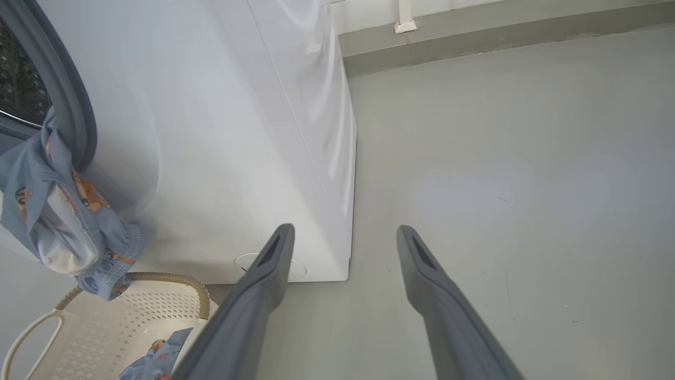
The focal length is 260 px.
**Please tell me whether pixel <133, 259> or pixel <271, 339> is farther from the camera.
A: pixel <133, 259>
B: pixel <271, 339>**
B

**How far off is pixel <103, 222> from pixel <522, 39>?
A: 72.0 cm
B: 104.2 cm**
B

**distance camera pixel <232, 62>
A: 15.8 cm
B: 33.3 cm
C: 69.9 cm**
A

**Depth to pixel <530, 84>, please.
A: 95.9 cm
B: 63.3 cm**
B

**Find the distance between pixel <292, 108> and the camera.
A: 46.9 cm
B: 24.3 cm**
B

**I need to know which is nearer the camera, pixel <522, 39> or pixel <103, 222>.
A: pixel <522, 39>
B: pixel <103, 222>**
B

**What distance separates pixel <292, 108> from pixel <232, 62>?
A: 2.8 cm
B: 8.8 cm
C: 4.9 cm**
B

